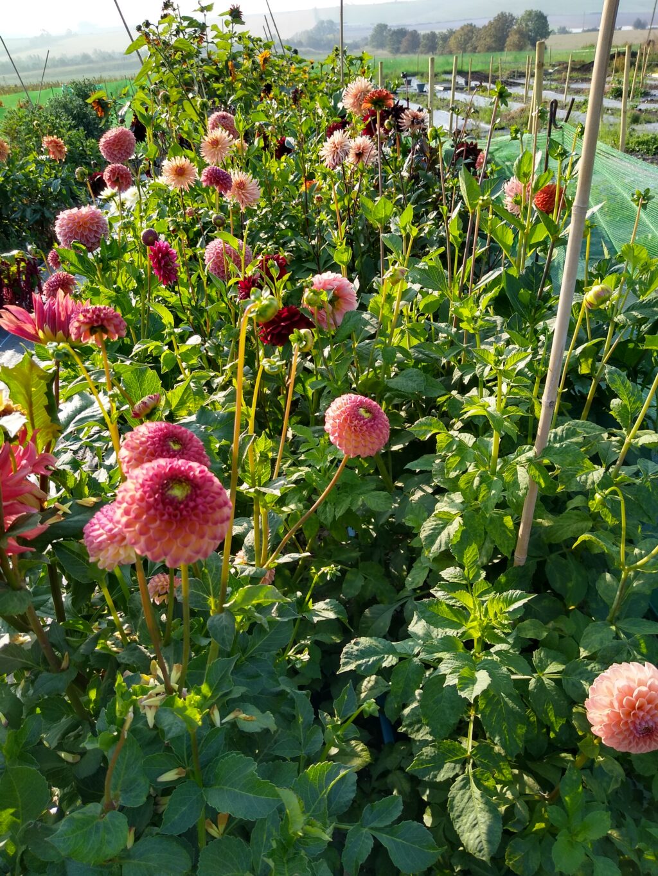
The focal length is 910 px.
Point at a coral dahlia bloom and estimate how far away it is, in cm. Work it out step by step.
Pixel: (174, 511)
Opposite edges: (117, 491), (227, 530)
Span in the image = √((227 - 117)² + (530 - 491)²) = 117 px
Physical span ≈ 10.4 cm
Distance = focal length · physical span / span in the image = 910 · 10.4 / 117 = 80.9 cm
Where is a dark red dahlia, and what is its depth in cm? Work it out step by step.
Pixel: (283, 326)
Opposite edges: (261, 339), (307, 316)
Span in the image = √((307 - 261)² + (339 - 316)²) = 51 px
Physical span ≈ 7.2 cm
Distance = focal length · physical span / span in the image = 910 · 7.2 / 51 = 128.5 cm
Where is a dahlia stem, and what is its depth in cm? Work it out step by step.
Pixel: (234, 456)
Opposite edges: (221, 611), (250, 304)
Span in the image = √((250 - 221)² + (611 - 304)²) = 308 px
Physical span ≈ 32.1 cm
Distance = focal length · physical span / span in the image = 910 · 32.1 / 308 = 94.8 cm
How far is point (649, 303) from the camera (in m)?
1.340
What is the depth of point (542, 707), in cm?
112.0
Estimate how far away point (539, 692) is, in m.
1.125
